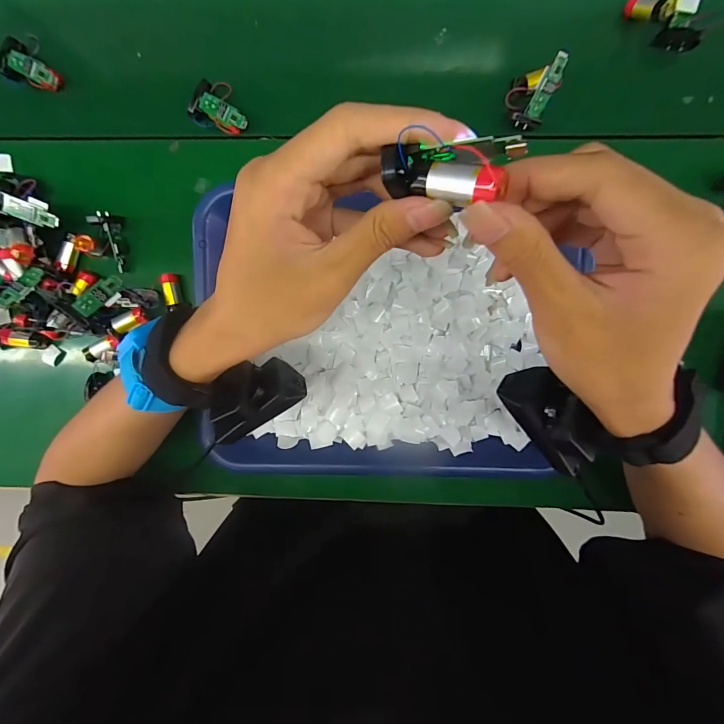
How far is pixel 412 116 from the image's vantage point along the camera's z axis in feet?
0.452

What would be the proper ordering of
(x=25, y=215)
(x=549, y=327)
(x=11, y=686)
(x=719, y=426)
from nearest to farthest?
1. (x=549, y=327)
2. (x=11, y=686)
3. (x=25, y=215)
4. (x=719, y=426)

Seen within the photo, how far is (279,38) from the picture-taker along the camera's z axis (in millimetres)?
618

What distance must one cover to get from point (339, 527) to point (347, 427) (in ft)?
0.351

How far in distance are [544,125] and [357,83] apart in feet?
1.519

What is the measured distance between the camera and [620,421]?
18.0 centimetres

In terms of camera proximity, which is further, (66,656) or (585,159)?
(66,656)

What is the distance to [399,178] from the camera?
152 mm

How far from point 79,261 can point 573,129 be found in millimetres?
527

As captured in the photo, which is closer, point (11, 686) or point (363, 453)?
point (11, 686)

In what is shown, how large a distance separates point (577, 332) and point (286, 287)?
0.122 metres

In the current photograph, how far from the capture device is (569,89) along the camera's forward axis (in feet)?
1.317

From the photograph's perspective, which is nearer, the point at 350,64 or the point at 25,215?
the point at 25,215

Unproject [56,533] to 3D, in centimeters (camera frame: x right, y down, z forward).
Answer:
(-20.4, 11.5, 24.9)

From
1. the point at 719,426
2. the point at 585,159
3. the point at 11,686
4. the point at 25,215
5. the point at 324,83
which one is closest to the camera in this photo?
the point at 585,159

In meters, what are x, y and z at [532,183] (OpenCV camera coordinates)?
(0.064, -0.067, 0.139)

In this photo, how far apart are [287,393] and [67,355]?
11.07 inches

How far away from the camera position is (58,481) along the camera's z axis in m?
0.272

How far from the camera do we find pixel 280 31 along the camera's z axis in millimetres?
612

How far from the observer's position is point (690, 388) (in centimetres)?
18.4

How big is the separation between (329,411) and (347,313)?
0.300 feet

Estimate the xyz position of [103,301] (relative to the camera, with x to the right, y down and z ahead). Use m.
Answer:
(-0.222, -0.052, 0.317)

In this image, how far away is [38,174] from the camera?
35.8 cm
